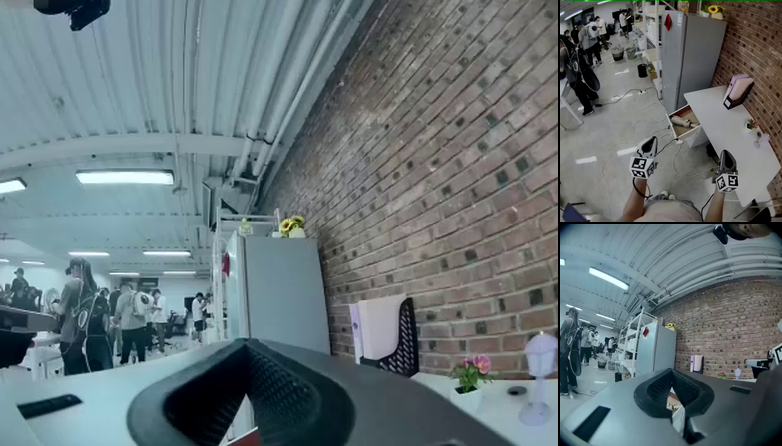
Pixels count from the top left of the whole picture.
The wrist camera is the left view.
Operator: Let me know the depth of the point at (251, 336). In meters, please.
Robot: 0.860 meters
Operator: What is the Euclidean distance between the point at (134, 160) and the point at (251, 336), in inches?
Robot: 102.0 inches
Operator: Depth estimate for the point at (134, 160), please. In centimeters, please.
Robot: 205.3 centimeters
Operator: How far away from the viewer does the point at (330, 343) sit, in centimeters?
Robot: 109.8 centimeters
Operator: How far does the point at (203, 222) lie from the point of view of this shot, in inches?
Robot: 140.9 inches
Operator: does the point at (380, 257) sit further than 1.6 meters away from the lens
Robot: no
